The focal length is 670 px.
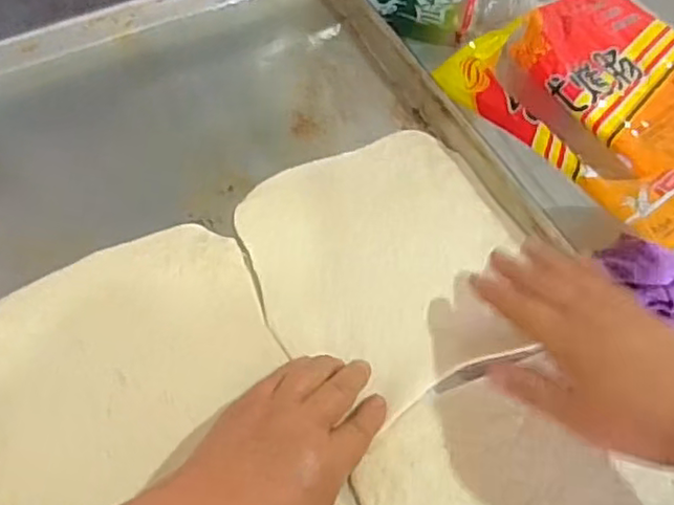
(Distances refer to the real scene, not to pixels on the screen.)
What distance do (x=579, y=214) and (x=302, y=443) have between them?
380 millimetres

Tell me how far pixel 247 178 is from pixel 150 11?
19.3 cm

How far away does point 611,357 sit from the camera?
37.0 centimetres

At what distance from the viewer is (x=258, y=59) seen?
1.867 ft

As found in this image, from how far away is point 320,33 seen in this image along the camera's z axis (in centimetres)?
59.4

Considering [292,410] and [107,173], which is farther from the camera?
[107,173]

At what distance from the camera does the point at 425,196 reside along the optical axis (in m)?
0.506

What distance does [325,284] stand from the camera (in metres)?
0.471

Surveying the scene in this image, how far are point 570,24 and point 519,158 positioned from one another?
0.161 meters

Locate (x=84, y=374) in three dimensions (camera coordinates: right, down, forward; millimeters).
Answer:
(-161, 77, 423)

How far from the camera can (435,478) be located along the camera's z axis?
0.421 meters

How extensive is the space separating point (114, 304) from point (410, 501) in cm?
22.2

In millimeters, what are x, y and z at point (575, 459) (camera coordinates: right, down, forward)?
(140, 121, 431)

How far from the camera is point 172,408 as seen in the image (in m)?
0.421

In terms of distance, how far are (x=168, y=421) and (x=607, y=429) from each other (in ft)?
0.803

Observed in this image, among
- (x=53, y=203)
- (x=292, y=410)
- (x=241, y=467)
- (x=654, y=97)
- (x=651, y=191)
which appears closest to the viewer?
(x=241, y=467)

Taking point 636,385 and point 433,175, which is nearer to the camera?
point 636,385

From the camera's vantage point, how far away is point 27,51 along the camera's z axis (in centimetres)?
53.6

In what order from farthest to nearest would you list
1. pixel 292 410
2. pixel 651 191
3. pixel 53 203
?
pixel 651 191 > pixel 53 203 > pixel 292 410

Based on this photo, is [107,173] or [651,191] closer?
[107,173]

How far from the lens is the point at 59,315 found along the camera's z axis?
1.442ft

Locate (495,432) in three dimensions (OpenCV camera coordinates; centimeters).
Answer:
(9.4, 10.8, 43.4)

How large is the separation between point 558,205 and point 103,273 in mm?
409
